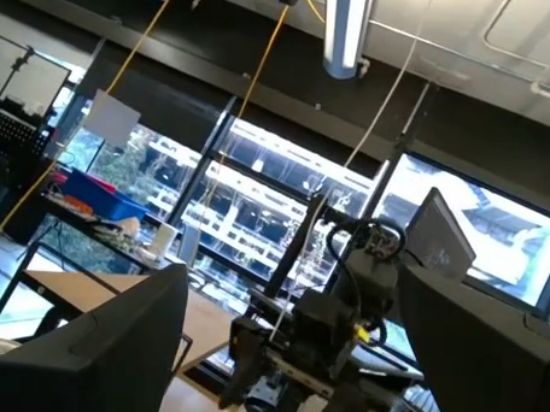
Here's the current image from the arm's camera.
Q1. Which one is closer to the lens, the point at x=368, y=283 or the point at x=457, y=42, in this image?
A1. the point at x=368, y=283

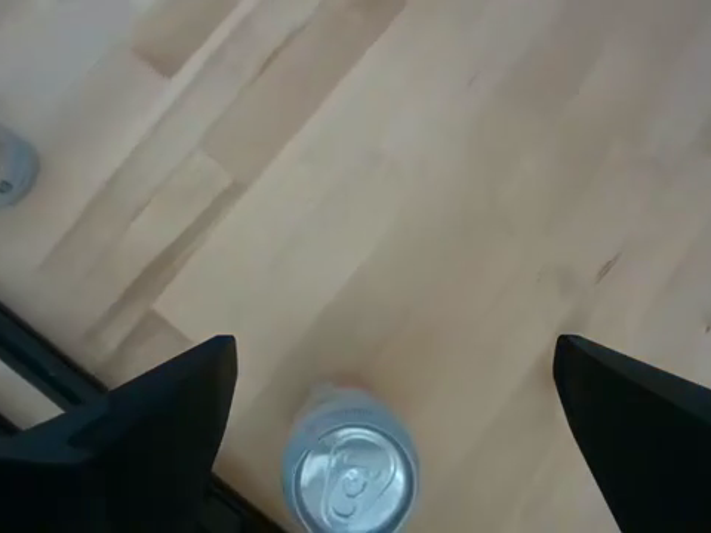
Q2. Which one is closer to the lens, the point at x=45, y=133 or the point at x=108, y=456, in this image?
A2. the point at x=108, y=456

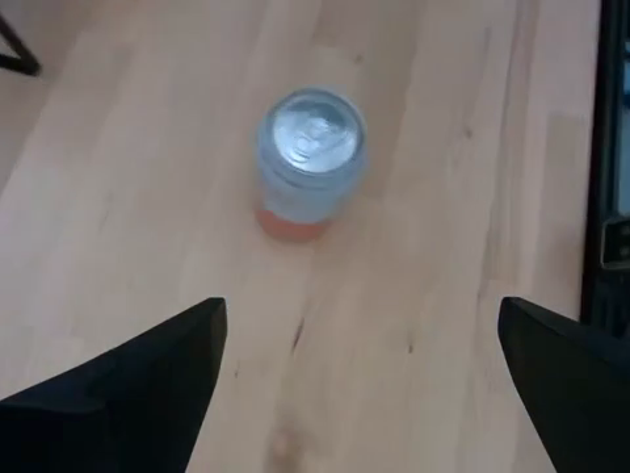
Q3. Which one is closer to the lens, the point at x=433, y=389 or the point at x=169, y=425, in this image?
A3. the point at x=169, y=425

